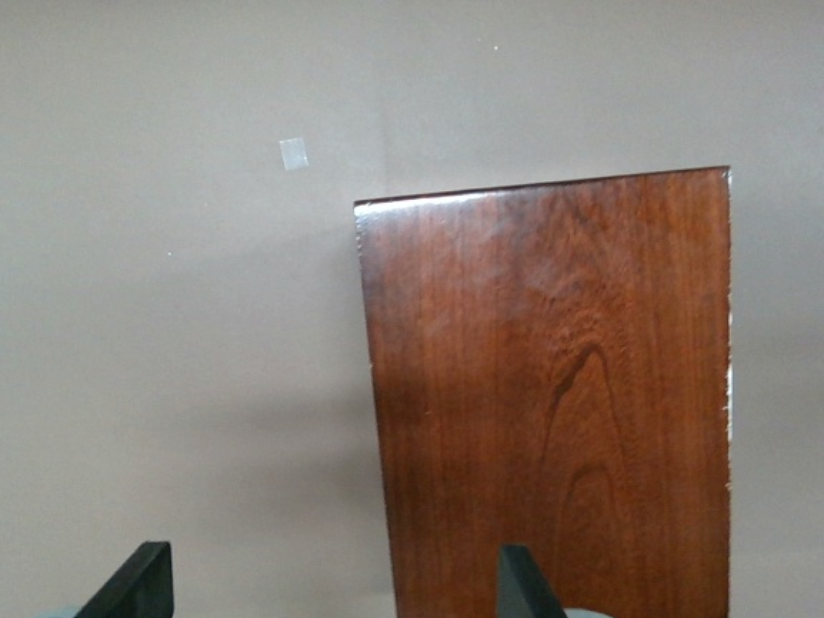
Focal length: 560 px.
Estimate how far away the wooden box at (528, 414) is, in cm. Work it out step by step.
Physical span ≈ 25.5 cm
Edge pixels: (377, 429), (730, 395)
Span in the image = √((730 − 377)² + (429 − 395)²) = 355 px
Depth = focal length × physical span / span in the image = 560 × 25.5 / 355 = 40.2 cm
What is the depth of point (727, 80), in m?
0.56
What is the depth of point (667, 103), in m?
0.56
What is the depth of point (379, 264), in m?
0.38
